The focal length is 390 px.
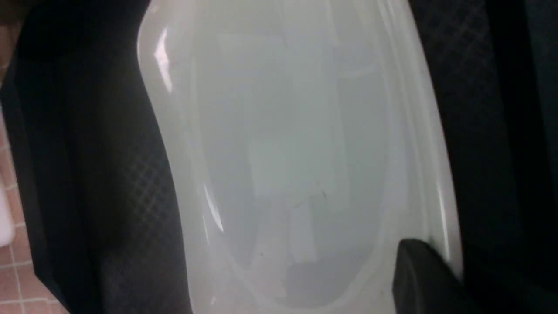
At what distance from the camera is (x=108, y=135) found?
36.1 cm

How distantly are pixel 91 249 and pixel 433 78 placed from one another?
0.340m

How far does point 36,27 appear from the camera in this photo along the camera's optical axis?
0.361m

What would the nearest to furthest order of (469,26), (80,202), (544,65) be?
(544,65) < (469,26) < (80,202)

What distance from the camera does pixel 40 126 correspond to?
1.216 feet

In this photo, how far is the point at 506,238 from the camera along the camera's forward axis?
0.234 meters

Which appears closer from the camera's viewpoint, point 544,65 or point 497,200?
point 544,65

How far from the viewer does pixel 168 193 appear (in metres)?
0.338

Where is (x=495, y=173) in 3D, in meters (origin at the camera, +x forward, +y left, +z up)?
(0.236, -0.123, -0.006)

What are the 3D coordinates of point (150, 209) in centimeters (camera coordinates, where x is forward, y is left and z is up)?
(34.9, 12.0, -4.0)

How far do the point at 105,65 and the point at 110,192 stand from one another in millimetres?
115

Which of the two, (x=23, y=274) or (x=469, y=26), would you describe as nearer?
(x=469, y=26)

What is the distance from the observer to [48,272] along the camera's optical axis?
365 mm

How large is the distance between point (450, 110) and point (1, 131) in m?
0.430

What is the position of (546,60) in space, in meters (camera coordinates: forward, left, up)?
(0.198, -0.129, 0.052)

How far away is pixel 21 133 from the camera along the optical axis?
0.361 m

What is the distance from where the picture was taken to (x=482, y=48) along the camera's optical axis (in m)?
0.231

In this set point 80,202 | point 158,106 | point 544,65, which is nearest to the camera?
point 544,65

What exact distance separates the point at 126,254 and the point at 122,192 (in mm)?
58

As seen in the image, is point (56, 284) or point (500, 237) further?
point (56, 284)

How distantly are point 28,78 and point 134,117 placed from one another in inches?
4.53

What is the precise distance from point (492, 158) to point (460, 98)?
0.040 metres

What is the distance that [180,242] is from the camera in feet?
1.109
